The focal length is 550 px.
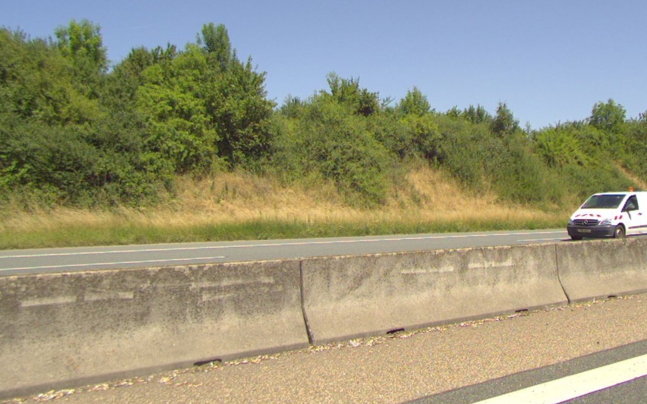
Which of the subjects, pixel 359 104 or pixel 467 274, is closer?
pixel 467 274

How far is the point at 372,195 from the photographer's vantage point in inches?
1251

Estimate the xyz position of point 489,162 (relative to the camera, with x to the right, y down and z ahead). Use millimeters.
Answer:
(12541, -2819, 40647)

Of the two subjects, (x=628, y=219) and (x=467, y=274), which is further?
(x=628, y=219)

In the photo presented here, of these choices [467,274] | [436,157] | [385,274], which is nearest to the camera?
[385,274]

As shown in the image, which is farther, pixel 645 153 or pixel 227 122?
pixel 645 153

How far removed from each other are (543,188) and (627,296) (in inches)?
1391

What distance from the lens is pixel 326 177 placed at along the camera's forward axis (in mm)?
31922

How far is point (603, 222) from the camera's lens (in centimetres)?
2101

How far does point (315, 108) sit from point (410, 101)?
597 inches

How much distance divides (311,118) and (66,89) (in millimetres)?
14386

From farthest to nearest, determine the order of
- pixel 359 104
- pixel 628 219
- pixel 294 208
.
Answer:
pixel 359 104 → pixel 294 208 → pixel 628 219

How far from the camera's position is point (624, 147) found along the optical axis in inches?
2139

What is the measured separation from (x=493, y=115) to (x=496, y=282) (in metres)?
40.4

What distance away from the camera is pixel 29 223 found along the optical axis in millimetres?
19727

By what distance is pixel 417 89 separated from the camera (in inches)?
1914

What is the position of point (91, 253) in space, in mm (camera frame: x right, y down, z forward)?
(-6181, 1311, 14979)

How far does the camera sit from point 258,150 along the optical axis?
31.5 metres

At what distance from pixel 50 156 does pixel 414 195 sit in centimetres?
2022

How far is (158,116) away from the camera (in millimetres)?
28819

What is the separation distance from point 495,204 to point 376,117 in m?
9.89

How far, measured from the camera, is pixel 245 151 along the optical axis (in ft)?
103

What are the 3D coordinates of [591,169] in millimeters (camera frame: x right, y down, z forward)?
(22809, -2652, 45520)
